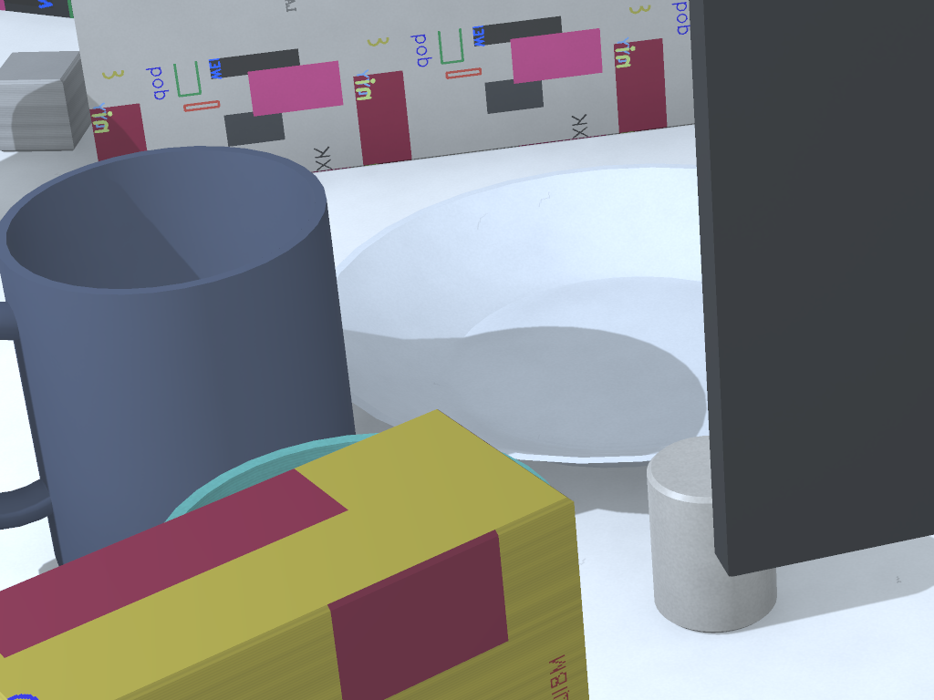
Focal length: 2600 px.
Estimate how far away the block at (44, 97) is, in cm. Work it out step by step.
Actual size ≈ 3.8 cm
Edges: (44, 52), (46, 150)
Size in the image = √((46 − 44)² + (150 − 52)²) = 98 px
Depth = focal length × actual size ÷ size in the image = 2600 × 3.8 ÷ 98 = 100.8 cm
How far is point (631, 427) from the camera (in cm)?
74.9
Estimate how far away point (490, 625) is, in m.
0.415
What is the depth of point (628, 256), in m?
0.835
